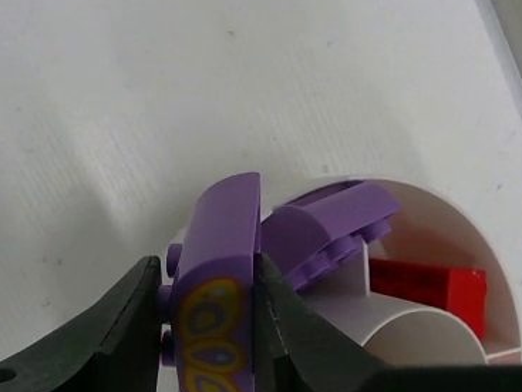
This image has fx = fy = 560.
Of the red brick at (424, 285) and the spot at pixel (166, 134), the one farther from the camera is the spot at pixel (166, 134).
When the white tub at (412, 333) and the spot at pixel (68, 280) are compared by distance to the camera, the closer is the white tub at (412, 333).
The camera's distance to the spot at pixel (501, 109) comes out to 36.1 cm.
The spot at pixel (170, 100) sits 26.9 cm from the camera.
The distance between the lens and the spot at pixel (73, 285) is 24.8 cm.
In camera coordinates, the spot at pixel (168, 176) has a depth of 26.8 cm.
Measured from the camera, the spot at pixel (434, 227) is 22.9 cm away.
